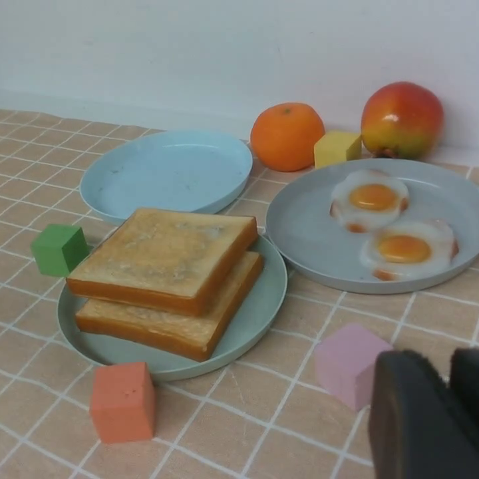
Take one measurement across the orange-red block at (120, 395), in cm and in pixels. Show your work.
Actual span ≈ 4.9 cm
Endpoints: (118, 364), (125, 442)
Span in the image = √((125 − 118)² + (442 − 364)²) = 78 px
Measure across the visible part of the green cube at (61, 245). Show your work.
Actual span ≈ 5.4 cm
Endpoints: (39, 269), (80, 227)
Span in the image = √((80 − 39)² + (269 − 227)²) = 59 px
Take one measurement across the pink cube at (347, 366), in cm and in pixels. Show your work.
Actual span ≈ 4.7 cm
Endpoints: (331, 393), (370, 332)
Span in the image = √((370 − 331)² + (393 − 332)²) = 72 px
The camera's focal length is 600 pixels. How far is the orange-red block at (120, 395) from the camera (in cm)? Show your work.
Depth = focal length × actual span / span in the image = 600 × 4.9 / 78 = 37.7 cm
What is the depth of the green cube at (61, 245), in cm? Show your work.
Depth = focal length × actual span / span in the image = 600 × 5.4 / 59 = 54.9 cm
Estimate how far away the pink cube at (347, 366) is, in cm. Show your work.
Depth = focal length × actual span / span in the image = 600 × 4.7 / 72 = 39.2 cm
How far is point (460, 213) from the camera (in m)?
0.52
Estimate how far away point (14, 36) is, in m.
0.88
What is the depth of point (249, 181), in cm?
63.1
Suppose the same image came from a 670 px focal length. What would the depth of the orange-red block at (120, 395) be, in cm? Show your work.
Depth = focal length × actual span / span in the image = 670 × 4.9 / 78 = 42.1 cm
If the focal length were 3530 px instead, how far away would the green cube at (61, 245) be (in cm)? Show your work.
Depth = focal length × actual span / span in the image = 3530 × 5.4 / 59 = 323.1 cm
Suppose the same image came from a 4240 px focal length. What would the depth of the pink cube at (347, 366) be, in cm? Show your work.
Depth = focal length × actual span / span in the image = 4240 × 4.7 / 72 = 276.8 cm
